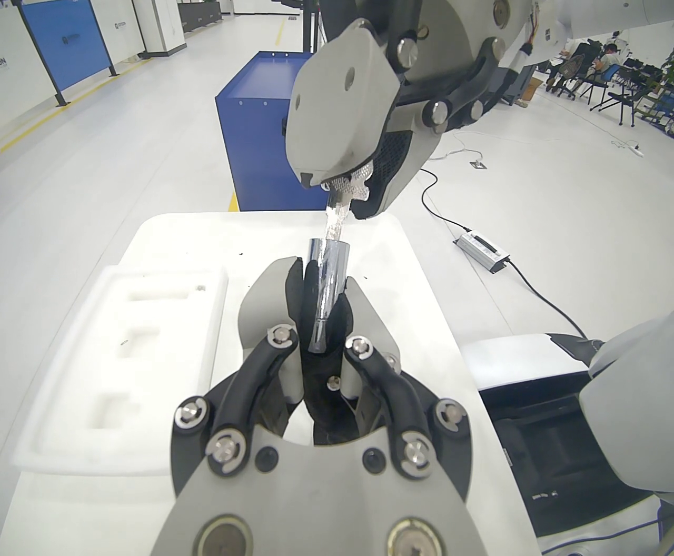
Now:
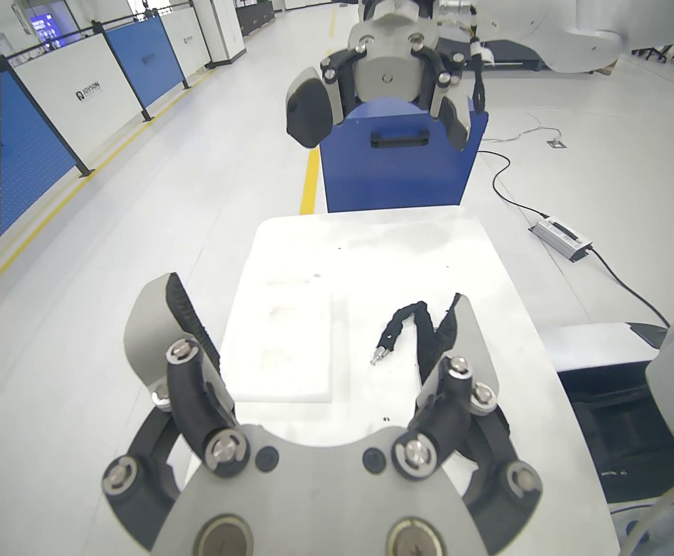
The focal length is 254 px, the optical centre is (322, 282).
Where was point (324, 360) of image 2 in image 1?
hidden
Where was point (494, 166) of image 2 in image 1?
[423, 181]
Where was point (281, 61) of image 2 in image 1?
[223, 60]
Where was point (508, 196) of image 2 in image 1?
[435, 210]
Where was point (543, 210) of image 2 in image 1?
[466, 224]
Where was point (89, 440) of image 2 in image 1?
out of view
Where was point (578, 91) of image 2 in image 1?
[498, 120]
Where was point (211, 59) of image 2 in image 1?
[146, 48]
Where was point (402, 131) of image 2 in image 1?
hidden
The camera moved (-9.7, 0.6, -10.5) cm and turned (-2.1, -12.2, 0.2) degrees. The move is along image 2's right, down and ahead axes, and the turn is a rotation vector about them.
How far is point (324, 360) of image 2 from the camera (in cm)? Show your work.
In image 1: hidden, so can't triangulate
Depth by eye: about 42.1 cm
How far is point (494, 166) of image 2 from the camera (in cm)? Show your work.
In image 1: (423, 181)
Lens distortion: small
Corrected for the turn = (423, 181) rotated by (2.1, 12.2, -0.2) degrees = (495, 157)
Parallax in y = 157 - 166 = -9 px, too small to triangulate
Depth by eye: about 181.9 cm
